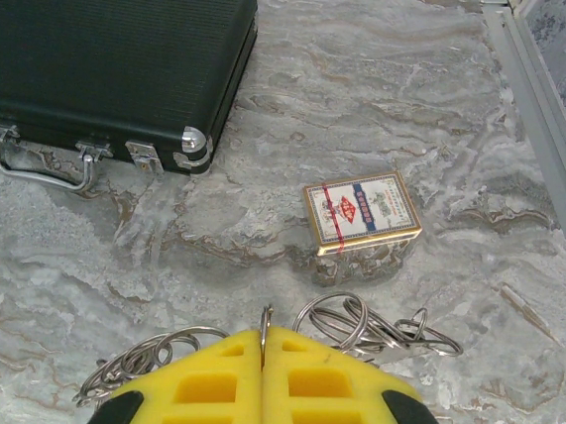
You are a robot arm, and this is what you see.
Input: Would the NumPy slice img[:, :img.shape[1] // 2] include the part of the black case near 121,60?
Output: yes
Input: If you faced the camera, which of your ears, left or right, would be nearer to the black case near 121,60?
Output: right
